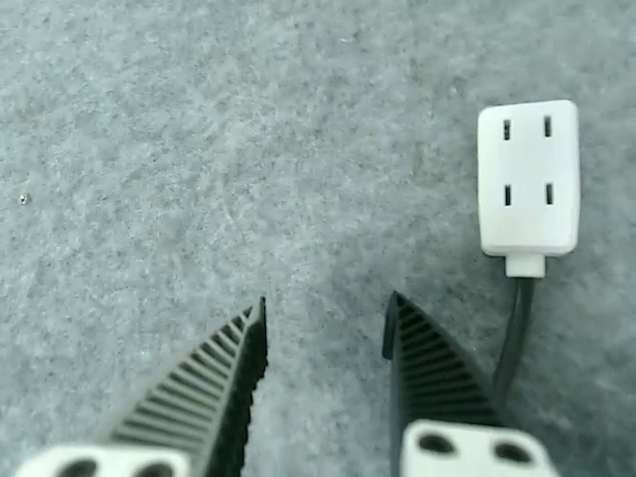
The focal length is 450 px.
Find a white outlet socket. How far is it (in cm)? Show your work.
Pixel: (527, 178)
Edges: (527, 103), (531, 276)
Span in the image = √((531 − 527)² + (276 − 103)²) = 173 px
Real span ≈ 5.6 cm
Depth = focal length × real span / span in the image = 450 × 5.6 / 173 = 14.6 cm
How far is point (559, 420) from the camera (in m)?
0.139
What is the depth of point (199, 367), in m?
0.098
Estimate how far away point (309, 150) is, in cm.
19.2
